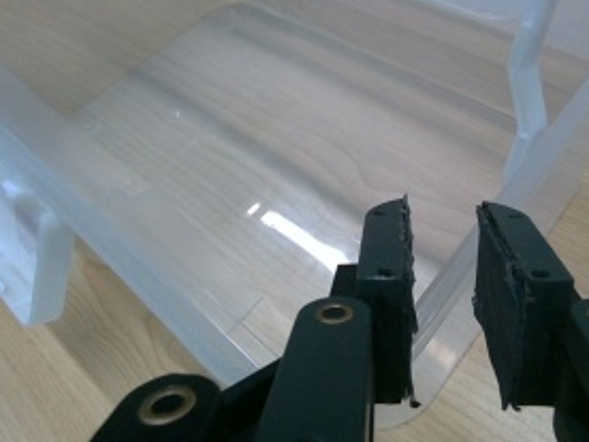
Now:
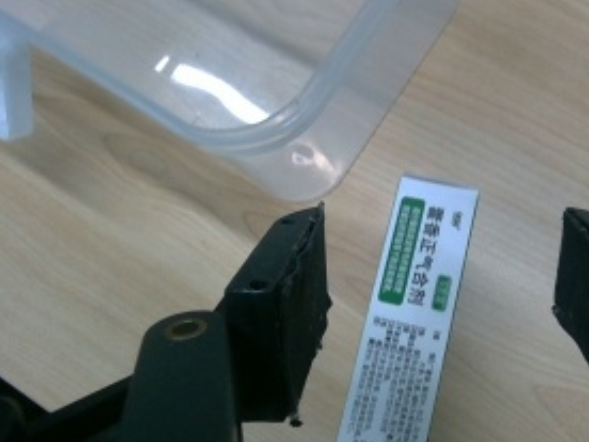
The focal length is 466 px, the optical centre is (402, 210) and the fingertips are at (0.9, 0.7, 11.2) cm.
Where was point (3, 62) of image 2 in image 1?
[42, 238]
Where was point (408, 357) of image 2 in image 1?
out of view
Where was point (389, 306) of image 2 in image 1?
out of view
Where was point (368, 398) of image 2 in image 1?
out of view
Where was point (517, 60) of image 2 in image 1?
out of view
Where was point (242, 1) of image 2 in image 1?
[328, 169]
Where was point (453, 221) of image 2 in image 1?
out of view
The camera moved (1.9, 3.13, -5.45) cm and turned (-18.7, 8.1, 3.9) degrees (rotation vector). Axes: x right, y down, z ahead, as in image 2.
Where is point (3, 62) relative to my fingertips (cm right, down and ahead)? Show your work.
Match in image 1: (42, 238)
Lens distortion: small
Corrected for the turn = (42, 238) rotated by (18.7, -8.1, -3.9) degrees = (-92, 108)
Shift in x = -92 - 3 = -95 px
Pixels from centre = -92 - 402 = -494 px
Depth = (focal length · move right - pixels from centre · move ahead) / shift = (466 · 1.9 - (-494) · (-5.45)) / (-95) = (885.4 - 2692.3) / (-95) = -1806.9 / (-95) = 19.0 cm
Right of the camera ≈ -16.5 cm
Down from the camera ≈ -6.1 cm
Offset = (right, down, depth) - fingertips = (-16.5, -6.1, 19.0) - (0.9, 0.7, 11.2) = (-17.4, -6.8, 7.8) cm
Between the fingers? no
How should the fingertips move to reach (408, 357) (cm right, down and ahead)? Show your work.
Match in image 1: out of view, so can't triangulate
Estimated depth ≈ 14.7 cm
Right of the camera = (x - centre x) · depth / focal length = (408 - 402) · 14.7 / 466 = 0.2 cm
Down from the camera = (y - centre y) · depth / focal length = (357 - 210) · 14.7 / 466 = 4.6 cm
Offset = (right, down, depth) - fingertips = (0.2, 4.6, 14.7) - (0.9, 0.7, 11.2) = (-0.7, 3.9, 3.5) cm
Between the fingers? no
